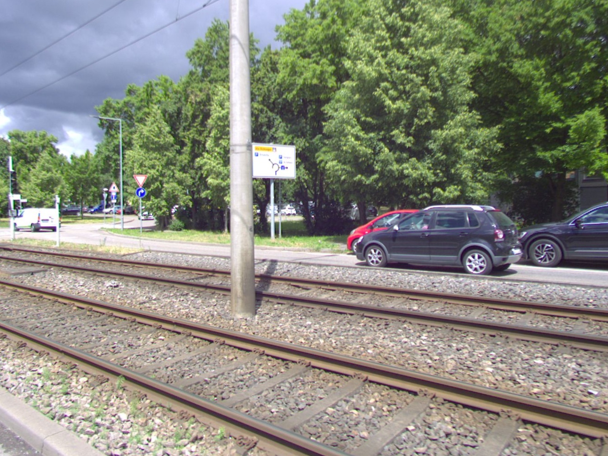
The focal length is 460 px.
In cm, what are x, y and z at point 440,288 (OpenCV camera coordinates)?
(246, 106, 849)

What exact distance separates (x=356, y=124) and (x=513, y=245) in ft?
28.2

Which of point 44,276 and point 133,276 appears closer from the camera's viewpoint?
point 133,276

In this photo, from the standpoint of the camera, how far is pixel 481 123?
1616 centimetres

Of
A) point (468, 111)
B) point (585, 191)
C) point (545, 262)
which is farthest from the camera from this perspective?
point (585, 191)

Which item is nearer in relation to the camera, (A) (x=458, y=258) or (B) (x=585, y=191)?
(A) (x=458, y=258)

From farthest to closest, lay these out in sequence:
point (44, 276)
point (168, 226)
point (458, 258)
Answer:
point (168, 226) > point (44, 276) > point (458, 258)

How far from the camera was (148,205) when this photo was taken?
2982 cm

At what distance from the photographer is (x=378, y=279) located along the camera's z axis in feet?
31.1

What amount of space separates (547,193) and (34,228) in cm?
3579

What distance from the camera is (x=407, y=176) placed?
16391mm

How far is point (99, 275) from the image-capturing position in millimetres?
11289

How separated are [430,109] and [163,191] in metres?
20.8

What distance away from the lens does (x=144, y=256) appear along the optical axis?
14.8 m

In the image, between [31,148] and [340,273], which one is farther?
[31,148]

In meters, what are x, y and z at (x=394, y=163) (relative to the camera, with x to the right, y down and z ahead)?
(3.12, -2.18, 16.02)

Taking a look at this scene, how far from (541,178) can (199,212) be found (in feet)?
112

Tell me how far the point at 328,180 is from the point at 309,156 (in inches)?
554

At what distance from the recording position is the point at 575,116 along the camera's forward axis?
19.2 metres

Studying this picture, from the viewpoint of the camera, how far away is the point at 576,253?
37.1 feet

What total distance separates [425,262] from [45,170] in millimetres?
55739

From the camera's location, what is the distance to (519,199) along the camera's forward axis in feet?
88.8

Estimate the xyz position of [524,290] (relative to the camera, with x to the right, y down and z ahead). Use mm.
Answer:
(3664, 1007, 7880)
